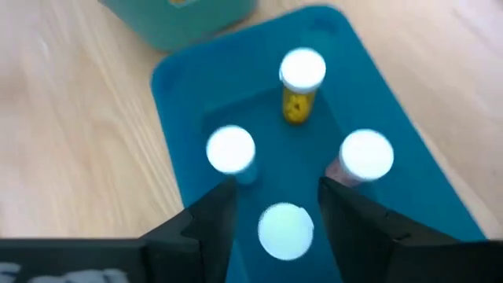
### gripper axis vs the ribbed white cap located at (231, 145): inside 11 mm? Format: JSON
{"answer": false}

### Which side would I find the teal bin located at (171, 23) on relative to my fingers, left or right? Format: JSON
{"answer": "left"}

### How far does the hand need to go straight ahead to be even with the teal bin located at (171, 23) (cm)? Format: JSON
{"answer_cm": 12.3}

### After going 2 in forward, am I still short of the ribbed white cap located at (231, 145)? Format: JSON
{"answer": false}

